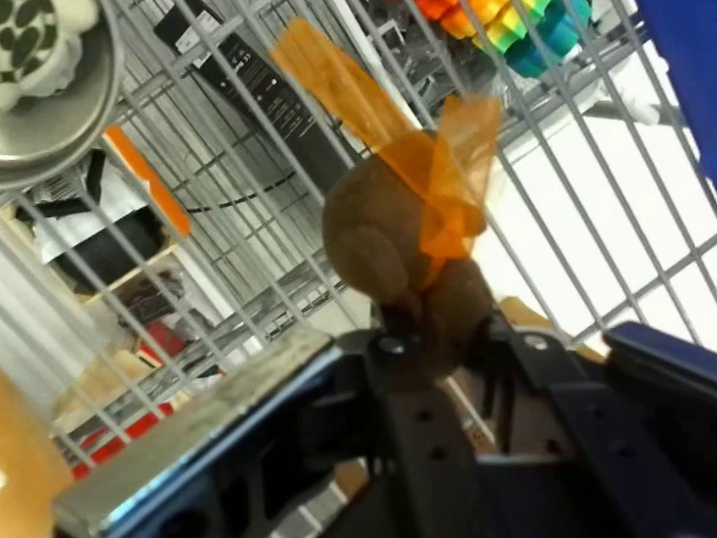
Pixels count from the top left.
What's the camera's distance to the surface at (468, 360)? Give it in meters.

Close to 0.148 m.

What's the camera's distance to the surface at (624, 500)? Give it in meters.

Close to 0.080 m.

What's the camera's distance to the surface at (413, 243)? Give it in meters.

Close to 0.156 m.

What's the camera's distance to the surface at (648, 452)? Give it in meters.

Close to 0.092 m.

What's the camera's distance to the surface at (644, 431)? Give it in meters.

Close to 0.097 m.

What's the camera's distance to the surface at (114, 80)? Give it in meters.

Close to 0.234 m.

